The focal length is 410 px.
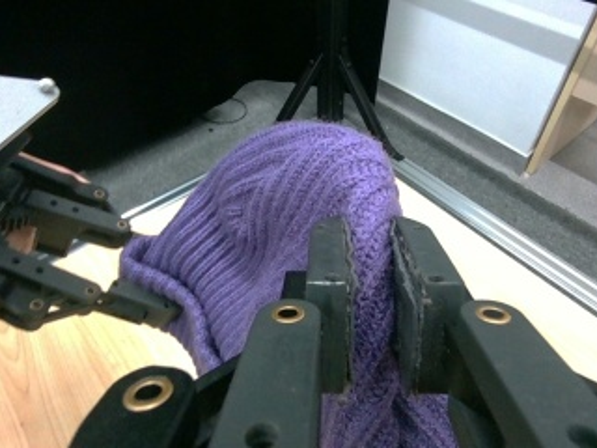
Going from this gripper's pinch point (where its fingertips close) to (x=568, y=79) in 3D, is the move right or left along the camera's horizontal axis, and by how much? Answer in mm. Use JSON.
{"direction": "right", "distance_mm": 765}

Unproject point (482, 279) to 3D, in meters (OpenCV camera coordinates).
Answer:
(0.204, 0.061, 0.434)

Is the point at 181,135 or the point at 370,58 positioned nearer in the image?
the point at 370,58

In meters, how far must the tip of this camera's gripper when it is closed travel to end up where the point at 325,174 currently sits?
0.027

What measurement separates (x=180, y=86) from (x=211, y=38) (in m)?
0.204

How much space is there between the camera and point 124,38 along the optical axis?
4.142 ft

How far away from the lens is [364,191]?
11.5 cm

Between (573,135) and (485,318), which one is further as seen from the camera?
(573,135)

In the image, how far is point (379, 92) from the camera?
5.717 feet

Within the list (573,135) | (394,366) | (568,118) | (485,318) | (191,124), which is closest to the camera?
(485,318)

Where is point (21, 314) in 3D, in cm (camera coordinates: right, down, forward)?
(-11.9, 3.9, 18.5)

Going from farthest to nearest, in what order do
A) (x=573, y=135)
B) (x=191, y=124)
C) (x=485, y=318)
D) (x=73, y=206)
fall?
(x=191, y=124), (x=573, y=135), (x=73, y=206), (x=485, y=318)

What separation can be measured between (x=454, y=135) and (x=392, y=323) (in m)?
1.589

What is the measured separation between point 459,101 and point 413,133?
0.207 m

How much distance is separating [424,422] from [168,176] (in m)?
1.523

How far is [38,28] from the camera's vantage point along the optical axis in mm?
1118

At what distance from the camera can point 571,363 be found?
0.365m

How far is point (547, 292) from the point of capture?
0.417m

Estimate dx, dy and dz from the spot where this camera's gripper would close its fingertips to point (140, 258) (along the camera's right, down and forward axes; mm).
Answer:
(-102, 12, 113)

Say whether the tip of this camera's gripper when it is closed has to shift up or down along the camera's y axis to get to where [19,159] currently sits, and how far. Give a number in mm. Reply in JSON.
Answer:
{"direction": "up", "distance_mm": 38}

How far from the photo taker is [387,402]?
0.301ft

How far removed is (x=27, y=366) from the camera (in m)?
0.407

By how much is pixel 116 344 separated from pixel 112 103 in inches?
46.04

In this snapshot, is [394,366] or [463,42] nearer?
[394,366]

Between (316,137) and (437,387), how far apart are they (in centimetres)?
8.9

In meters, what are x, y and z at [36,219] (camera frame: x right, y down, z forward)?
(-0.134, -0.002, 0.219)

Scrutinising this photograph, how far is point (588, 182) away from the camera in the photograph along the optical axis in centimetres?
132.0
